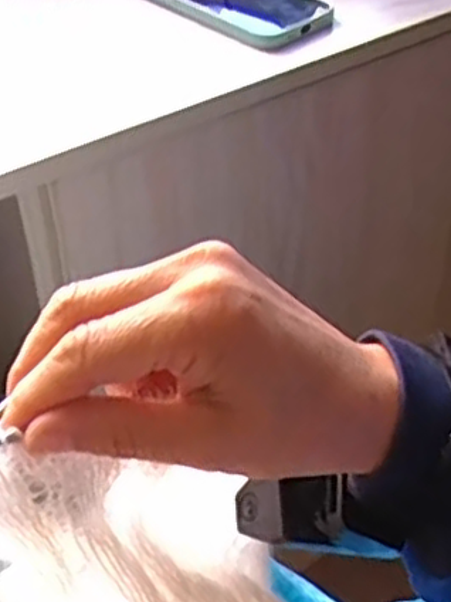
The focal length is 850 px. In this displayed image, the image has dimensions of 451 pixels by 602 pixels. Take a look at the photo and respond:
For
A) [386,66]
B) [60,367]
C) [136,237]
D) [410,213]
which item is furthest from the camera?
[410,213]

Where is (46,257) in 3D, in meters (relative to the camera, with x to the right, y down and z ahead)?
(-0.119, -0.028, 0.570)

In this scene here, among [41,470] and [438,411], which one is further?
[438,411]

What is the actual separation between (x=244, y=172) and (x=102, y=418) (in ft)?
1.338

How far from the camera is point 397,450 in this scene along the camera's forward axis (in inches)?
10.92

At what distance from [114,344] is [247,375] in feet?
0.130

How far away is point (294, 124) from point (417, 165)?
0.176 meters

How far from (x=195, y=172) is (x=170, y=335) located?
36.8 centimetres

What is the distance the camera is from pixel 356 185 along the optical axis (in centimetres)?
71.8

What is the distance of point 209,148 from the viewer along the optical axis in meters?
0.591

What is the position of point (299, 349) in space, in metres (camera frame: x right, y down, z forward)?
(0.022, 0.015, 0.253)

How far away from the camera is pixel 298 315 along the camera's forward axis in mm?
264

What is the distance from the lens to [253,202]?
651 millimetres

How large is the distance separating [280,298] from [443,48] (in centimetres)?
49.5

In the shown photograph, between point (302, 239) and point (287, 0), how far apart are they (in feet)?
0.601

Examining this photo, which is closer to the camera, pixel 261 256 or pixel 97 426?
pixel 97 426

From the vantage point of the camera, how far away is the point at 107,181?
55.2cm

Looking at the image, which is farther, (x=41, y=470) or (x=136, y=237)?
(x=136, y=237)

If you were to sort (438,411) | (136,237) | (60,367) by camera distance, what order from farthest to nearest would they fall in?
(136,237) → (438,411) → (60,367)

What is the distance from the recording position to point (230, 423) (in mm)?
253

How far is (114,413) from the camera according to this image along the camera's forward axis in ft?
0.814

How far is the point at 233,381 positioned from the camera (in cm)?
24.7

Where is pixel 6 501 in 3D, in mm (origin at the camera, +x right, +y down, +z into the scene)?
(-62, 57, 243)
